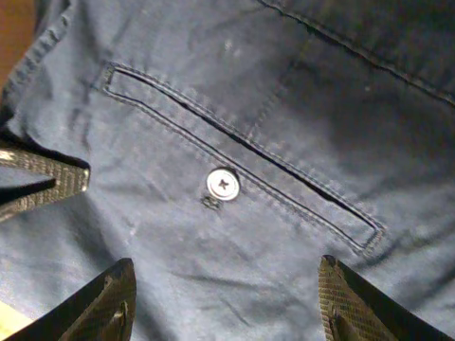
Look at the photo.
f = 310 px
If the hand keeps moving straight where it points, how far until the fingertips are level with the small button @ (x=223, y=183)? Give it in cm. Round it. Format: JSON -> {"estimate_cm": 7}
